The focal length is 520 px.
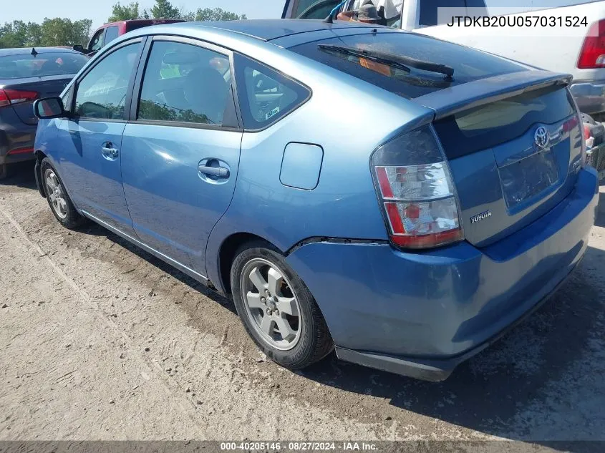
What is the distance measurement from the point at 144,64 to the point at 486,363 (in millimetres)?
2745

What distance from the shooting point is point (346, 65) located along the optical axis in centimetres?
245

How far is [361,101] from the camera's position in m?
2.17

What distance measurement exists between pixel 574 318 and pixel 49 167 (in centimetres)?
442

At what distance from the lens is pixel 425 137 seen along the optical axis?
6.68ft

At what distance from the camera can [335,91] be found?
2.26 m

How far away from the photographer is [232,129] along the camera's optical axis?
2.66m

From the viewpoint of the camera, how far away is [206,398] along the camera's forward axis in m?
2.63

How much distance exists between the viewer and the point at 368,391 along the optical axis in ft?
8.52

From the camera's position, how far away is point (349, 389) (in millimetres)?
2617

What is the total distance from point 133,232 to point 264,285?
55.5 inches

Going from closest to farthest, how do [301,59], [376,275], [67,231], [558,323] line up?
[376,275] < [301,59] < [558,323] < [67,231]

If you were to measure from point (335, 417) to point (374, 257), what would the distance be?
868 mm

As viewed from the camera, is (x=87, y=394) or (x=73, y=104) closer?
(x=87, y=394)

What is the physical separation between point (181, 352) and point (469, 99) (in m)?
2.06

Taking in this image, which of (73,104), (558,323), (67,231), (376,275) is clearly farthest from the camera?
(67,231)

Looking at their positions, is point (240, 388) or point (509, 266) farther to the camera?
point (240, 388)

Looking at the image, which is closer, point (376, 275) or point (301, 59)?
point (376, 275)

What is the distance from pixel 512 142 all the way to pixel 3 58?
7.24 meters

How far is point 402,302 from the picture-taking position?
208cm

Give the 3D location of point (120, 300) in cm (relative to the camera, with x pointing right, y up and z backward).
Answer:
(-126, -51, -361)

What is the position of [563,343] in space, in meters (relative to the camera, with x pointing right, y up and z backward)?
(1.42, -0.64, -2.82)

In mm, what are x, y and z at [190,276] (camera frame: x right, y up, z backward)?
(-768, -343, -3557)
